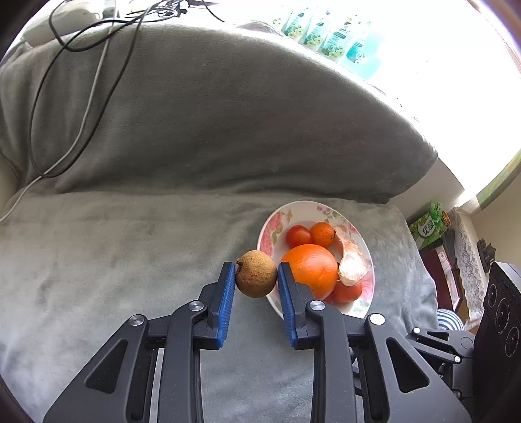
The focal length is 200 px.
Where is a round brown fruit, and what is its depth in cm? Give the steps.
Position in the image: (256, 273)
Edge pixels: (255, 297), (257, 250)
Size in the image = √((257 - 255)² + (297 - 250)²) = 47 px
Actual size ≈ 2.9 cm
Distance from the camera = focal length · actual size / size in the image = 200 · 2.9 / 47 = 12.3 cm
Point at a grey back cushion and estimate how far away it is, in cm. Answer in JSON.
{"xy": [228, 124], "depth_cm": 20.4}
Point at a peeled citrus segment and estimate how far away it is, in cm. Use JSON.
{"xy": [353, 268], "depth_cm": 19.0}
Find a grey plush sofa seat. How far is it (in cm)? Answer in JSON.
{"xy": [114, 247], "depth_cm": 17.6}
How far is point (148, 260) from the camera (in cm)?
18.6
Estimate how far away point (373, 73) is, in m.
0.41
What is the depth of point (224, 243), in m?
0.23
